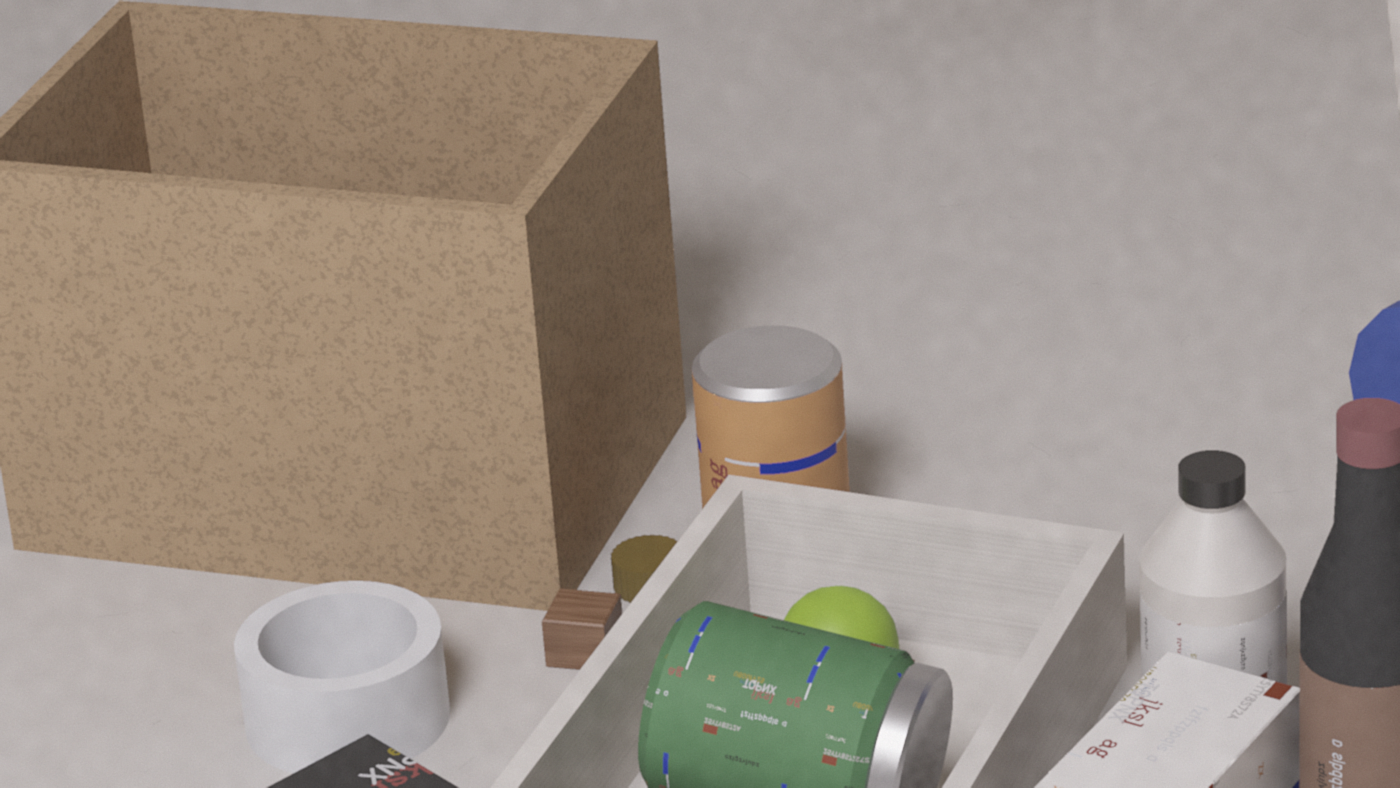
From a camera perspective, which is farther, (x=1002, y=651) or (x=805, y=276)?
(x=805, y=276)

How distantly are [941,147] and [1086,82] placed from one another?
0.120 metres

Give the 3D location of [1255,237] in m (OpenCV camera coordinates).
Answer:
(0.312, -0.088, 2.510)

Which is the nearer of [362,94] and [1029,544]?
[1029,544]

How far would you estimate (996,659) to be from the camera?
7.016 ft

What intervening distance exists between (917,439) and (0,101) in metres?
0.737

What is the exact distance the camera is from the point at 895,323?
2449mm

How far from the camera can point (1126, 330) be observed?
7.954 feet

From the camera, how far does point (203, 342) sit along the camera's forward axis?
7.201ft

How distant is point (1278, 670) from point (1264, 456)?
0.991 ft

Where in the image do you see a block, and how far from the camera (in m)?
(577, 626), 2.147 m

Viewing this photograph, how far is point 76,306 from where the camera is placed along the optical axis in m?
2.208

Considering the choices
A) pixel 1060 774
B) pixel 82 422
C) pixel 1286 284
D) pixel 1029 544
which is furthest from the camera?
pixel 1286 284

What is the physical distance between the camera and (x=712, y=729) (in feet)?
6.285

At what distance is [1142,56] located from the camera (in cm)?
272.9

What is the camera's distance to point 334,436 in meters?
2.198

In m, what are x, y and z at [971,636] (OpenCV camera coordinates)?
(0.130, 0.116, 2.142)

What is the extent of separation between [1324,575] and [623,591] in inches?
17.36
